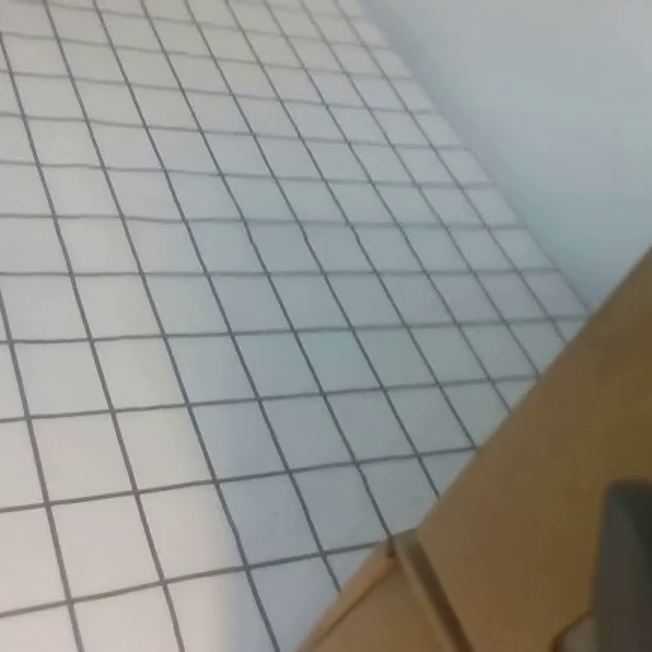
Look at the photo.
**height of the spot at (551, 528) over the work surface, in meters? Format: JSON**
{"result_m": 0.203}

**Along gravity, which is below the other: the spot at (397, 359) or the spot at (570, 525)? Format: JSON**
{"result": "spot at (397, 359)"}

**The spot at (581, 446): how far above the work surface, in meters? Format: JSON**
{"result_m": 0.224}

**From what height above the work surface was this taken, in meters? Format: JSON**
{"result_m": 0.355}

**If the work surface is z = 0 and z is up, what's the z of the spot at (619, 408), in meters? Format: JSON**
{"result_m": 0.238}

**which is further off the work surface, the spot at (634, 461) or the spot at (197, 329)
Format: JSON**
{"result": "spot at (634, 461)"}

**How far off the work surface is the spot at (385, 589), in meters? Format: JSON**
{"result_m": 0.131}

